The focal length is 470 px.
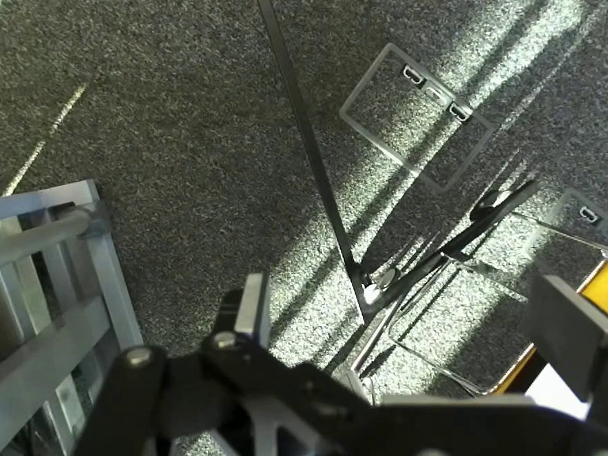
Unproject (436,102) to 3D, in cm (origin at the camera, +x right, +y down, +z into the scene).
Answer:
(34.1, -32.3, 121.6)

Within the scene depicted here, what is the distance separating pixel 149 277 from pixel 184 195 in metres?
0.227

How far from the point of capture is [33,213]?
1.033 metres

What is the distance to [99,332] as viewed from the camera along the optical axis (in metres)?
1.100

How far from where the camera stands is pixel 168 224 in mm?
1187

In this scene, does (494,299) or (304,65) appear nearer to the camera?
(304,65)

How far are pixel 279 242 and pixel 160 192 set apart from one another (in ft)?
1.060

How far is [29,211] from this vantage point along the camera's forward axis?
0.967m

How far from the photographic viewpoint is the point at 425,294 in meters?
1.273

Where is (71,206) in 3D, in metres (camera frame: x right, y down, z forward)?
(-0.548, -0.051, 1.113)

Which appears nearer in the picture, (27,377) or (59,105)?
(27,377)

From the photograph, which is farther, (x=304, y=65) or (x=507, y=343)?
(x=507, y=343)

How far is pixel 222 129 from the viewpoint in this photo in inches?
46.05

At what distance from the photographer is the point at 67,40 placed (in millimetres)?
1119

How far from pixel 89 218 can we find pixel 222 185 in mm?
318

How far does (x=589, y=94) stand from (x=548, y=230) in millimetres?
373

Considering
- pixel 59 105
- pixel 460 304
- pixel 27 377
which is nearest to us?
pixel 27 377

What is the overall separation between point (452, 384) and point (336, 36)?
98.3cm

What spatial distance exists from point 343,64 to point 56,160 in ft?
2.444

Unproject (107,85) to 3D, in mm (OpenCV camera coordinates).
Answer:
(-472, -344, 1137)

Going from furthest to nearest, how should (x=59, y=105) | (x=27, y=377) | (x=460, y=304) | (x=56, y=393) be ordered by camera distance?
1. (x=460, y=304)
2. (x=59, y=105)
3. (x=56, y=393)
4. (x=27, y=377)

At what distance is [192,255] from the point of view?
120.2 cm

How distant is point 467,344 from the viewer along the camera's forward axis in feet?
4.287
